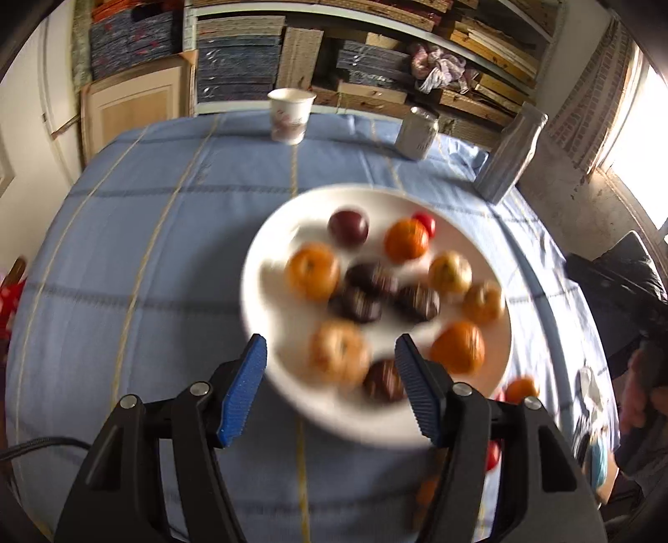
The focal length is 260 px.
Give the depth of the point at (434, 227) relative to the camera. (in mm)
It's about 270 millimeters away.

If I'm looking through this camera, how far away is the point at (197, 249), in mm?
Around 232 millimeters.

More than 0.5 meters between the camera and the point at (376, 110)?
yes

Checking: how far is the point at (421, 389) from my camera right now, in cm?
Depth: 8.1 centimeters.

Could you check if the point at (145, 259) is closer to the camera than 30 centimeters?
yes

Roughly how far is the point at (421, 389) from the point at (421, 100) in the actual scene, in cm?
About 141.4 centimeters apart.

